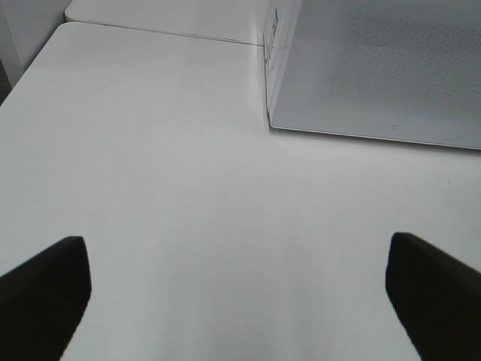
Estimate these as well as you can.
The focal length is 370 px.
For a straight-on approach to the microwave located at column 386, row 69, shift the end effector 7.2 in to the right and 0.8 in up.
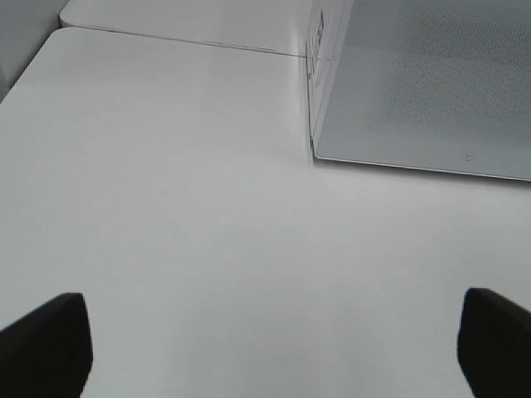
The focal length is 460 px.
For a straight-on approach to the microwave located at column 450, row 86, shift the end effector 6.9 in to the right and 0.8 in up.
